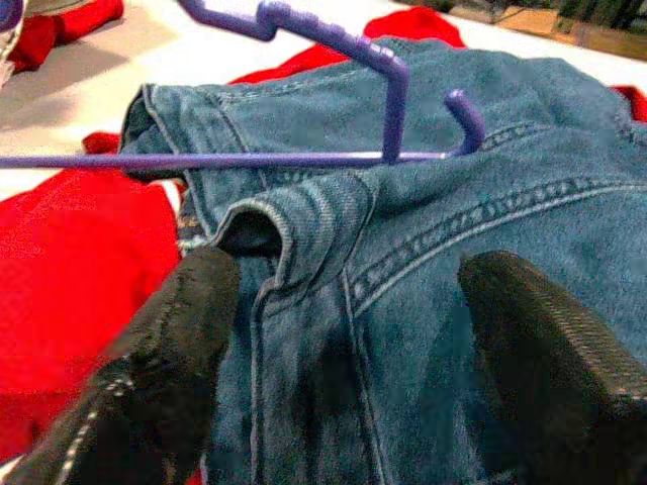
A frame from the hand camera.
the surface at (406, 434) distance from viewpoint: 10.4 cm
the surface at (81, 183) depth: 16.9 cm
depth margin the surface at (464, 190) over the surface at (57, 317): 2.7 cm
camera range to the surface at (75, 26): 37.5 cm
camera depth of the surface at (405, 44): 29.4 cm
